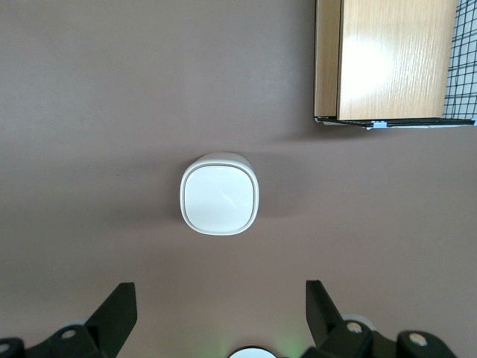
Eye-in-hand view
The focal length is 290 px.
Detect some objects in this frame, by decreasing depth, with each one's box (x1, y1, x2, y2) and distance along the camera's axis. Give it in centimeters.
1. white round object: [180, 153, 259, 235], 48.3 cm
2. light wooden box: [315, 0, 457, 121], 40.9 cm

